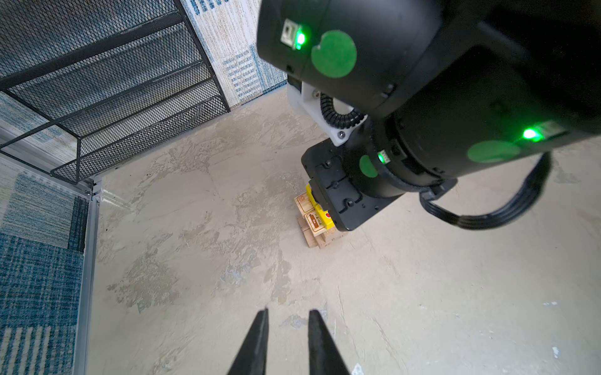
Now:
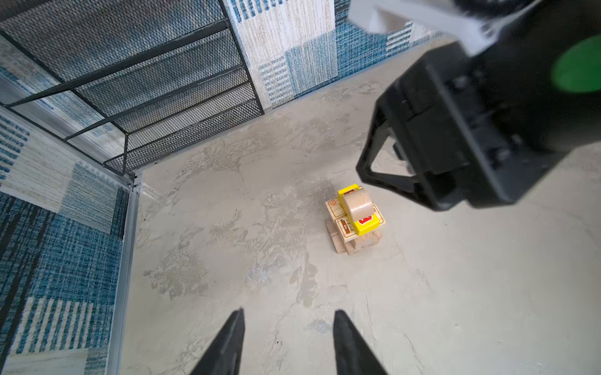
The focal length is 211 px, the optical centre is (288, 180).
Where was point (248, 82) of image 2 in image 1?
[212, 77]
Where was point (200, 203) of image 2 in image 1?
[167, 208]
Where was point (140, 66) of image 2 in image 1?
[87, 62]
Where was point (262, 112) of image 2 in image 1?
[228, 110]
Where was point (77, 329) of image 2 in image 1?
[31, 357]
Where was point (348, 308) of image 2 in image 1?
[321, 301]
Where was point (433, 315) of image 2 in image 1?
[399, 298]
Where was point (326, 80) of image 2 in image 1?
hidden
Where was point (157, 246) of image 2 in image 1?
[121, 257]
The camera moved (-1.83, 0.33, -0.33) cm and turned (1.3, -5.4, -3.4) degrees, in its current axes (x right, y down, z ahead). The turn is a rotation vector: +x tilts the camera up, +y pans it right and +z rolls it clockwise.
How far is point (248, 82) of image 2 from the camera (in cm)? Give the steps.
Same point in image 1: (212, 77)
Lens distortion: small, but non-square pixels can throw off triangulation
Depth ≈ 49.4 cm
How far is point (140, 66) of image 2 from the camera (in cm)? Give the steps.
Same point in image 1: (87, 62)
Lens distortion: small, but non-square pixels can throw off triangulation
Depth ≈ 42.9 cm
